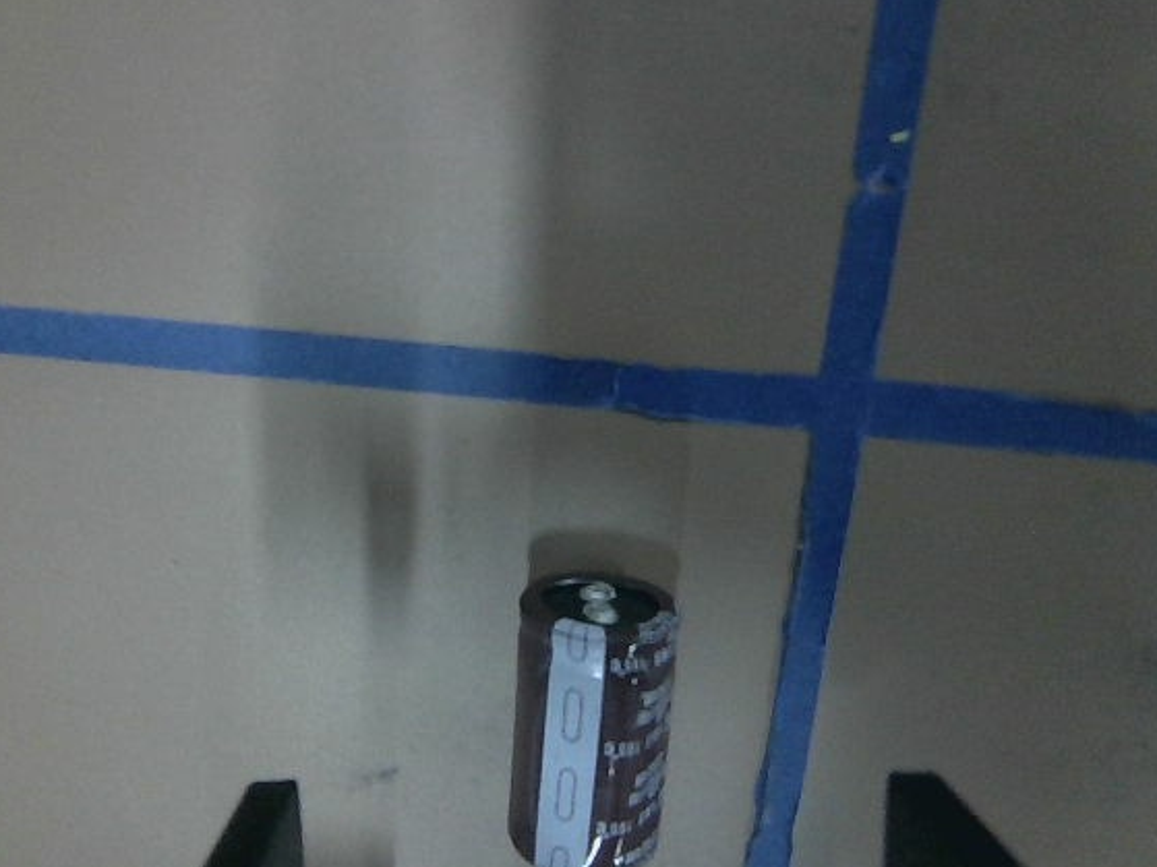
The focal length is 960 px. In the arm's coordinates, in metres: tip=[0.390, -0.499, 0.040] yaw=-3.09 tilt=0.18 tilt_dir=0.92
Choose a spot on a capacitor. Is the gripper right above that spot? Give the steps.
Capacitor: pixel (597, 725)
Where the gripper would land: (587, 764)
Offset right in the image ≈ 0.001 m
Offset up in the image ≈ 0.008 m
Image right, in the arm's axes = (cos(yaw), sin(yaw)) = (cos(-3.09), sin(-3.09)) = (-0.999, -0.052)
Image up, in the arm's axes = (-sin(yaw), cos(yaw)) = (0.052, -0.999)
Move = offset right * image right + offset up * image up = 0.001 * (-0.999, -0.052) + 0.008 * (0.052, -0.999) = (-0.001, -0.008) m
New position = tip + move = (0.390, -0.499) + (-0.001, -0.008) = (0.389, -0.507) m
Length of the move = sqrt((-0.001)^2 + (-0.008)^2) = 0.008 m
Lined up (within 0.02 m)? 0.008 < 0.02, so yes
